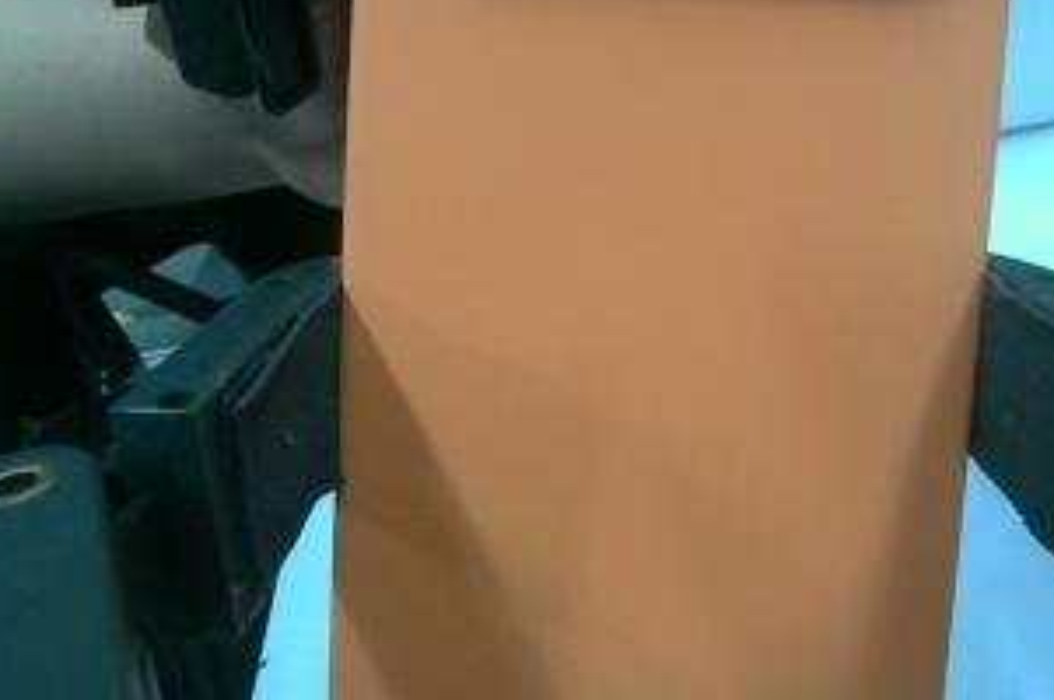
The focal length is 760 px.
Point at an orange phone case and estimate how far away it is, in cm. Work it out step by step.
Position in the image: (677, 61)
Edge pixels: (343, 270), (977, 288)
Apparent span = √((977 − 343)² + (288 − 270)²) = 634 px
Physical span ≈ 6.6 cm
Distance from the camera = focal length × physical span ÷ apparent span = 760 × 6.6 ÷ 634 = 7.9 cm
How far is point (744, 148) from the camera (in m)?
0.076
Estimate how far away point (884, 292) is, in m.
0.077
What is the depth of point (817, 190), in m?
0.076
